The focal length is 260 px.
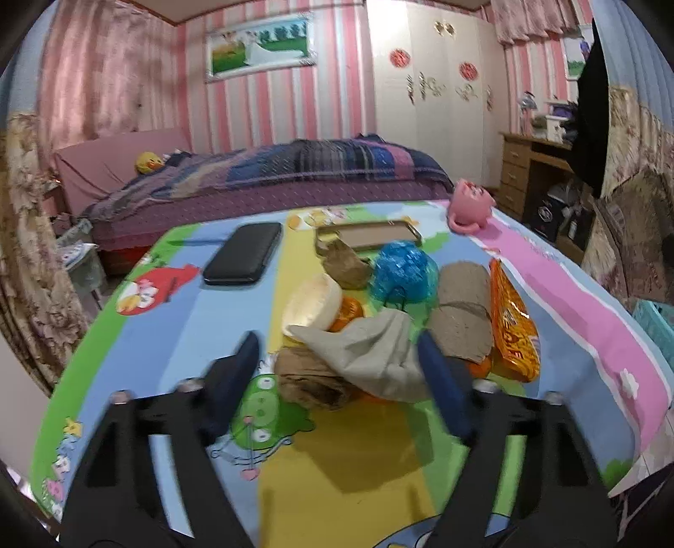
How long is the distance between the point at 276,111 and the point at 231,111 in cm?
57.0

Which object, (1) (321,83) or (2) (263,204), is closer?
(2) (263,204)

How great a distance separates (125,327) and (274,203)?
0.956m

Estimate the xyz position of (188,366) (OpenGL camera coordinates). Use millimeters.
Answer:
(-129, -86, -189)

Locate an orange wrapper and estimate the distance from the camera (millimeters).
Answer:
(512, 325), 180 millimeters

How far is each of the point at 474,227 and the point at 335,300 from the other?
304mm

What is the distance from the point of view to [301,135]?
274.5cm

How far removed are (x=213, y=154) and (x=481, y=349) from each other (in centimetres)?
334.0

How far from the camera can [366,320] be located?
17.6cm

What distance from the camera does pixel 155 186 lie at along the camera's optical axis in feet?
3.742

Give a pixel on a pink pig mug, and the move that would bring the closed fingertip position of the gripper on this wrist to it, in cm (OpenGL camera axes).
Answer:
(470,205), offset (21.7, 13.8, -24.6)

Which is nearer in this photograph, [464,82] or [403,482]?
[403,482]

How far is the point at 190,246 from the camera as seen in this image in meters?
0.399

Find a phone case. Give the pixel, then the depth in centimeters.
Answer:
[371,236], 37.7 centimeters

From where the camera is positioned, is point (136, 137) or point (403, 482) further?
point (136, 137)

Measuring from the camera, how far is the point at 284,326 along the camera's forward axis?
0.726 feet

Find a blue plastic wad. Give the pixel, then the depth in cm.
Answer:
(402, 270), 23.2 cm

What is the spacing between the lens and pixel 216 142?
267.7 cm

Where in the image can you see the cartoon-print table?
(176,337)

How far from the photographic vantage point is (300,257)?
0.345m

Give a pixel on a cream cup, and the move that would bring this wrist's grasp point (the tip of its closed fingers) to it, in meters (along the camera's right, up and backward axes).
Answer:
(311, 302), offset (-0.022, 0.006, -0.092)

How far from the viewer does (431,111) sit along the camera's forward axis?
2.112 metres

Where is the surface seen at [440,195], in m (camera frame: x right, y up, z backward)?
(0.475, 0.334, -1.102)
